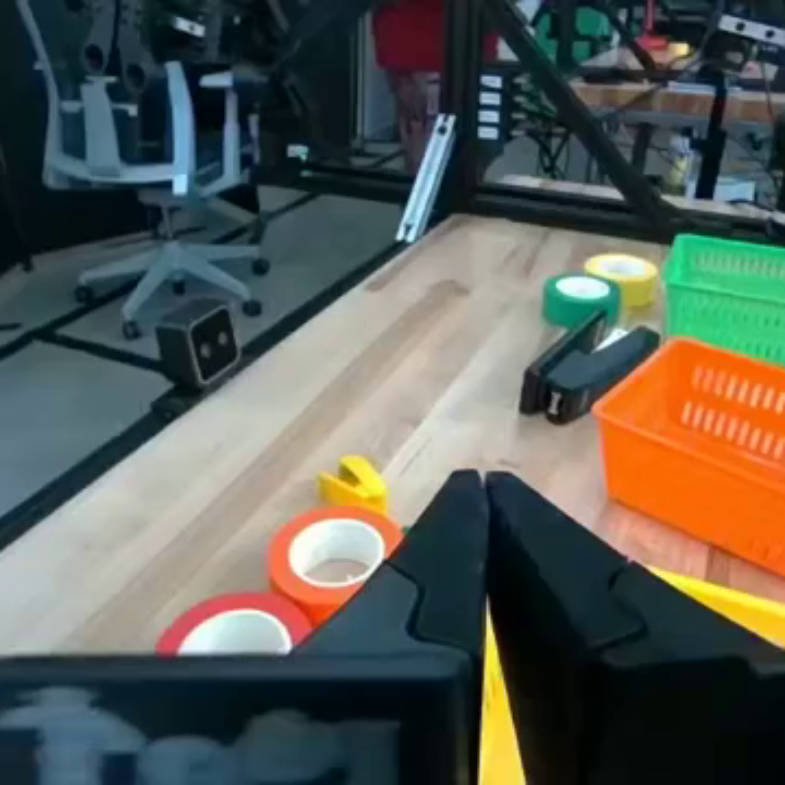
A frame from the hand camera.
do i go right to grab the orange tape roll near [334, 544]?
No.
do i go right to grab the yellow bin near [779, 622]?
Yes.
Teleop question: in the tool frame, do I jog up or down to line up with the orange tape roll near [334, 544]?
Down.
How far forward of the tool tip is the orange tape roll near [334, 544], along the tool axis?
Around 19.5 centimetres.
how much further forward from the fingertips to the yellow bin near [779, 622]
Around 10.6 centimetres.
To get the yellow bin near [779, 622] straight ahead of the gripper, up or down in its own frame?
Down.
